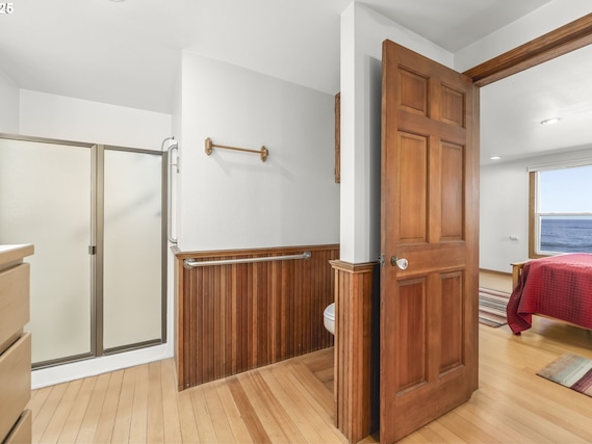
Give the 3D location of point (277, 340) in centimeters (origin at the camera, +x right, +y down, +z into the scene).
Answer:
(-15, 96, 222)

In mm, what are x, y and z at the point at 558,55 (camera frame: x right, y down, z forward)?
(1368, -868, 1421)

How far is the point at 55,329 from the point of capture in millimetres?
2163

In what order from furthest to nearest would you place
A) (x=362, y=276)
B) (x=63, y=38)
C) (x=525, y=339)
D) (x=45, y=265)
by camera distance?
(x=525, y=339), (x=45, y=265), (x=63, y=38), (x=362, y=276)

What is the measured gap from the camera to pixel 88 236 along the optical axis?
228cm

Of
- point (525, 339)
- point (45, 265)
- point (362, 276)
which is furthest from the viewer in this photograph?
point (525, 339)

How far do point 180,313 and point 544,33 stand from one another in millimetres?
2616

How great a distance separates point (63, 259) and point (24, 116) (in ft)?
4.12

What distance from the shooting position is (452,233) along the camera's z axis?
1605 millimetres

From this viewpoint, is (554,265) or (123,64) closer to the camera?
(123,64)

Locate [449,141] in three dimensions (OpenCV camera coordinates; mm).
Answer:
(887, -461, 1575)

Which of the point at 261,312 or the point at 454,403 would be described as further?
the point at 261,312

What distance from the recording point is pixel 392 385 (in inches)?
54.0

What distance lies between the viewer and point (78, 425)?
1.57m

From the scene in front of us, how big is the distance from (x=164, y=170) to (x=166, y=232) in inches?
22.8

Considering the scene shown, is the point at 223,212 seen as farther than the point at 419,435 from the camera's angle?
Yes

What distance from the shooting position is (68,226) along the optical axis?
2.21m

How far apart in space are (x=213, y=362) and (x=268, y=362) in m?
0.44

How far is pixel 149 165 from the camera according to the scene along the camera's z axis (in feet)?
8.25

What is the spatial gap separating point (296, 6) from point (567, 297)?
3.40 m

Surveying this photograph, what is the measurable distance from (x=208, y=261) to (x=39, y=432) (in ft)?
4.08

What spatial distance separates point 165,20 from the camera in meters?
1.59

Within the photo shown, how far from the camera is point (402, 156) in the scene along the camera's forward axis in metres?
1.40
